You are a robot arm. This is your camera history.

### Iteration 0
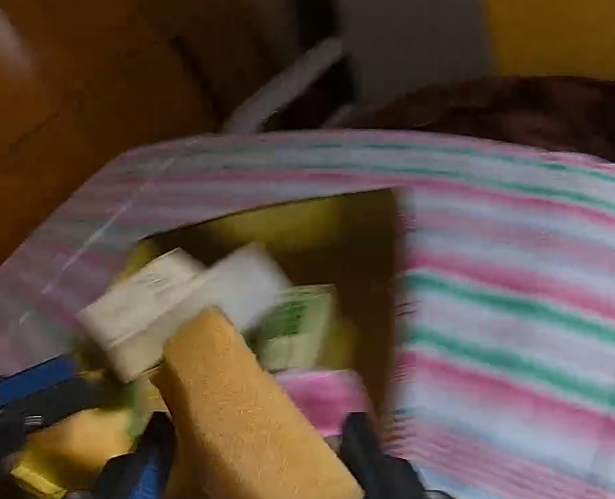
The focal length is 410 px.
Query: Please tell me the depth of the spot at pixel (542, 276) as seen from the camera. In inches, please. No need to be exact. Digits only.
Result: 11
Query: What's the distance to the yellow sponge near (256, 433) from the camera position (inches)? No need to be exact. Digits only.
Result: 3
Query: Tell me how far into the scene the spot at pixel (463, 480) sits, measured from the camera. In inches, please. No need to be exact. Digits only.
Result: 7
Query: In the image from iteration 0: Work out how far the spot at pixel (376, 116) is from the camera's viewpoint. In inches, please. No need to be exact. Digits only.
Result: 29

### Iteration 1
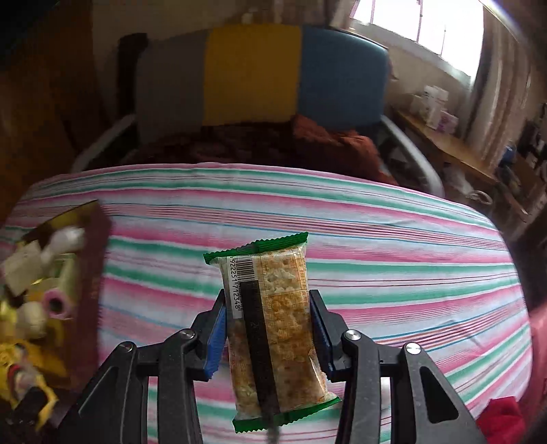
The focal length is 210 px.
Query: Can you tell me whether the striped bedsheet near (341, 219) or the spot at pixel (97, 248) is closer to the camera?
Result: spot at pixel (97, 248)
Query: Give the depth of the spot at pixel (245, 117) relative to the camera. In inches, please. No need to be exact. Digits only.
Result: 30
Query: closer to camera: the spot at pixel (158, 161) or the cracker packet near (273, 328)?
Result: cracker packet near (273, 328)
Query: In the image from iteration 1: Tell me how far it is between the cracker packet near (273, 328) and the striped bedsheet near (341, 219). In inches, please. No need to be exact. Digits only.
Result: 10
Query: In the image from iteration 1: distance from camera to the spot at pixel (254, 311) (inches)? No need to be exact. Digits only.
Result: 4

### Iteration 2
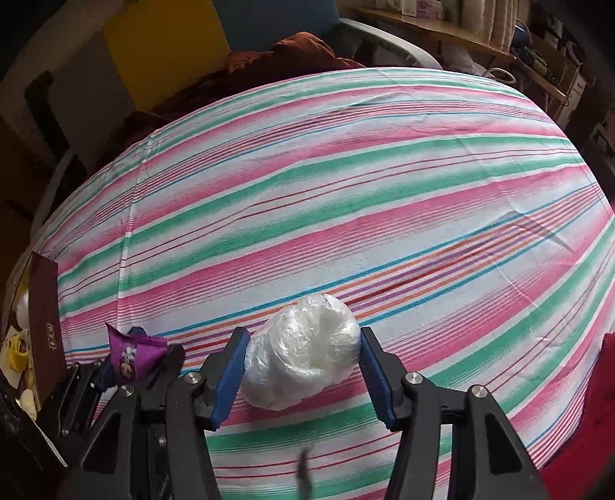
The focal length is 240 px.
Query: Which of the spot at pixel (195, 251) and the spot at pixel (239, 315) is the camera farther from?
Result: spot at pixel (195, 251)
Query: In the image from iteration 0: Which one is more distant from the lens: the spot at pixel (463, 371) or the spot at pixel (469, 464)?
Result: spot at pixel (463, 371)
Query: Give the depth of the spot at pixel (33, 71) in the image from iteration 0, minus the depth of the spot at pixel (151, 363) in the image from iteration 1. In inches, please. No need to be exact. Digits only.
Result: 29
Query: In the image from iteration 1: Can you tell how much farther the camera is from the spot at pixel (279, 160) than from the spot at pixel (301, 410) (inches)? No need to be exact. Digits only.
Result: 19
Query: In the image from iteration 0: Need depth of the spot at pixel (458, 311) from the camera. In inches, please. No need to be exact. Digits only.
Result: 11
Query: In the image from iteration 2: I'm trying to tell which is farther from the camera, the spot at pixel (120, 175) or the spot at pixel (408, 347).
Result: spot at pixel (120, 175)
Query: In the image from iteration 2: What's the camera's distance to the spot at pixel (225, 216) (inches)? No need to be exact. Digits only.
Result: 7
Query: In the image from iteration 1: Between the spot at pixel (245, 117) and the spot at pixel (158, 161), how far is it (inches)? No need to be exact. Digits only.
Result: 16
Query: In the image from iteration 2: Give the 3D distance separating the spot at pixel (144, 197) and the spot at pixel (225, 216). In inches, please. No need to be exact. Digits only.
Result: 5
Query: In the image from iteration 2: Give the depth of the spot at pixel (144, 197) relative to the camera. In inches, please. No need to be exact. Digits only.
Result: 8
